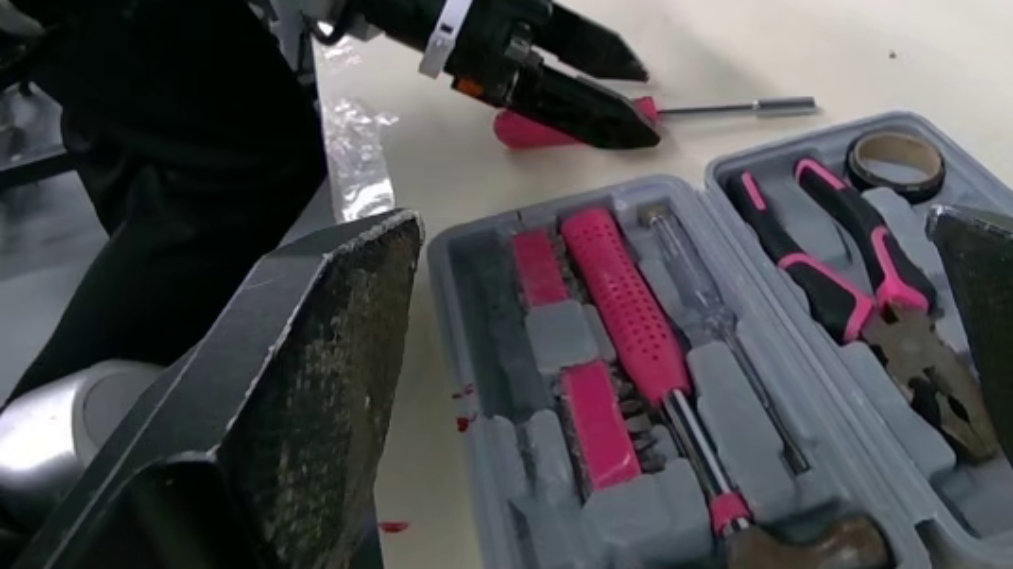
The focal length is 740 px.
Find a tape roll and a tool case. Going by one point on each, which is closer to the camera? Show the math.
Tape roll: pixel (875, 150), depth ≈ 35.0 cm
Tool case: pixel (560, 547), depth ≈ 22.3 cm
Comparison: 22.3 < 35.0
Answer: tool case
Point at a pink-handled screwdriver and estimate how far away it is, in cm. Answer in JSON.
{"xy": [518, 131], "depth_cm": 38.8}
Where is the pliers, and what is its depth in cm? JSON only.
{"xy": [892, 320], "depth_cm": 27.3}
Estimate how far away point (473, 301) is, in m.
0.301
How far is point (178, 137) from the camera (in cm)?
81.5
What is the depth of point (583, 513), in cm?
22.9
